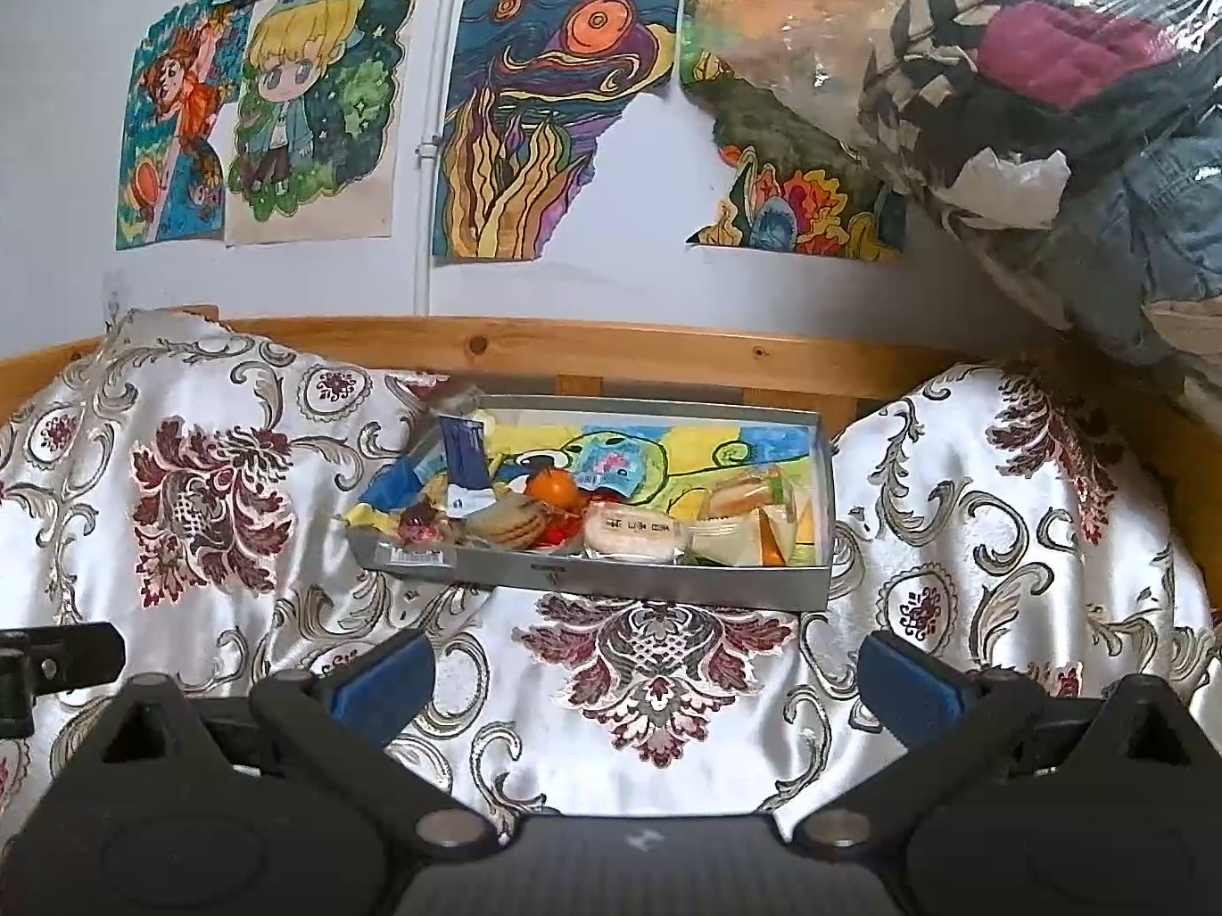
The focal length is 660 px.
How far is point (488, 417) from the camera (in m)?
0.66
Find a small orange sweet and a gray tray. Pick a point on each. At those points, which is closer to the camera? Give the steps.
Small orange sweet: at (552, 486), depth: about 48.5 cm
Gray tray: at (800, 587), depth: about 40.0 cm
Comparison: 40.0 < 48.5
Closer to the camera: gray tray
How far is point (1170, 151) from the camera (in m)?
0.28
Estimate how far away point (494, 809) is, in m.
0.31
